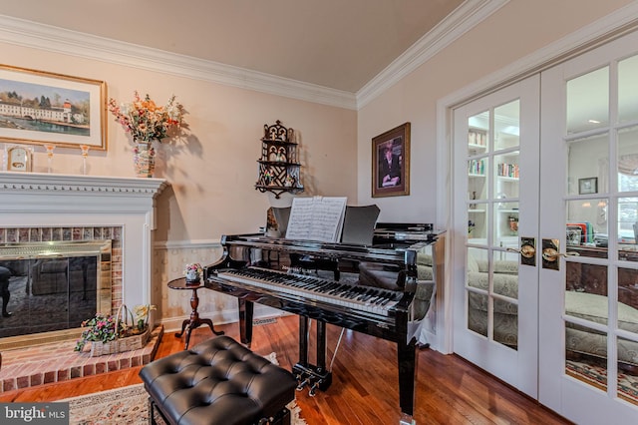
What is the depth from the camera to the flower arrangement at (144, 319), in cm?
243.2
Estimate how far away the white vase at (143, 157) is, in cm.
256.8
